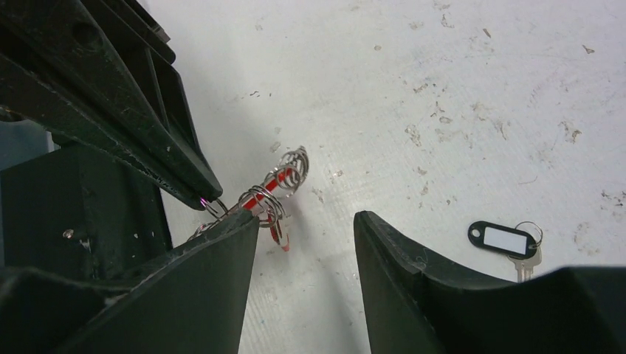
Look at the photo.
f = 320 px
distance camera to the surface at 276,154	287 mm
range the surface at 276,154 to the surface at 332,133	54 mm
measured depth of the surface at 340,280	245 mm
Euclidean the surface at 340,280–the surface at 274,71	207 mm
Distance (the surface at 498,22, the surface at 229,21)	281 mm
